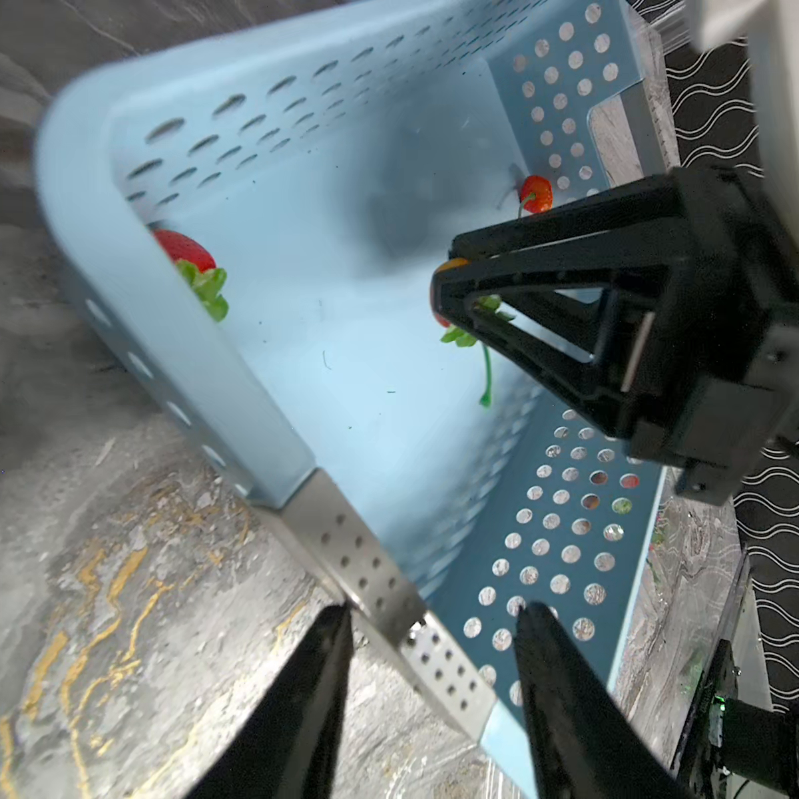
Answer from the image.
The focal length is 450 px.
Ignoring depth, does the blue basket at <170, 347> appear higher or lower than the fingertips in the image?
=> The blue basket at <170, 347> is higher in the image.
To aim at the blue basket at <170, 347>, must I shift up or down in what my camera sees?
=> Up.
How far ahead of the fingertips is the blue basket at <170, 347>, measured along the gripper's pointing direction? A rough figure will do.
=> About 1 centimetre.
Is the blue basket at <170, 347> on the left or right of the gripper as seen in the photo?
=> Left.
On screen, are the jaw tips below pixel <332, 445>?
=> Yes.
